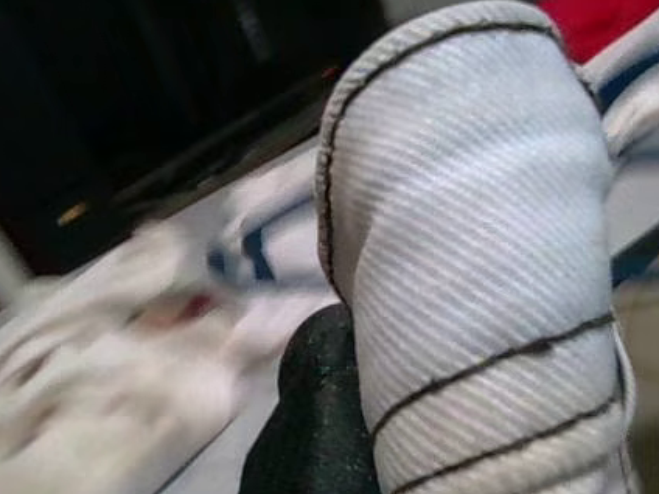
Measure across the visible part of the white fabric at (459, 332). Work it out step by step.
True size: about 2.3 cm
Opposite edges: (357, 339), (611, 324)
Size in the image = sqrt((611 - 357)^2 + (339 - 324)^2) = 254 px
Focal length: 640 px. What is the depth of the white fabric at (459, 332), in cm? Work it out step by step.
Distance = focal length * true size / size in the image = 640 * 2.3 / 254 = 5.8 cm
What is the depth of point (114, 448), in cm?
31.4
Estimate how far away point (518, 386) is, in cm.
5.3
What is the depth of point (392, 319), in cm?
5.7
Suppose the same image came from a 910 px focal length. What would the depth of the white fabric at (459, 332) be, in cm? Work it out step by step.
Distance = focal length * true size / size in the image = 910 * 2.3 / 254 = 8.2 cm
